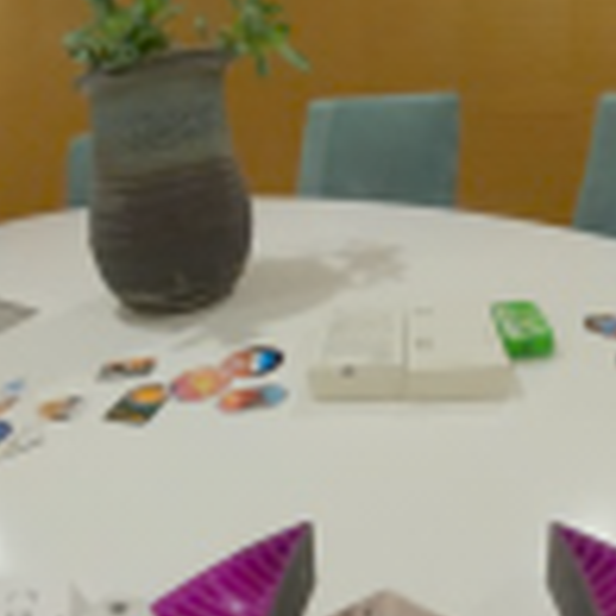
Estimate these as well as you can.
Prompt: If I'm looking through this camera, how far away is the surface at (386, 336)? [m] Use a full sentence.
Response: Relative to the camera, the surface at (386, 336) sits at a depth of 0.434 m.

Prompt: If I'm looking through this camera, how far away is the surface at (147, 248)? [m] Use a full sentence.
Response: Relative to the camera, the surface at (147, 248) sits at a depth of 0.557 m.

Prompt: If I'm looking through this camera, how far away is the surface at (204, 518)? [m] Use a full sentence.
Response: Relative to the camera, the surface at (204, 518) sits at a depth of 0.303 m.

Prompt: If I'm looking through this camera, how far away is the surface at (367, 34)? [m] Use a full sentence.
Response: Relative to the camera, the surface at (367, 34) sits at a depth of 2.496 m.

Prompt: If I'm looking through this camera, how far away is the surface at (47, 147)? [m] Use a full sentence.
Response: Relative to the camera, the surface at (47, 147) sits at a depth of 3.039 m.

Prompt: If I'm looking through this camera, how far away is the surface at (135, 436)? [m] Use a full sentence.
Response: Relative to the camera, the surface at (135, 436) sits at a depth of 0.393 m.

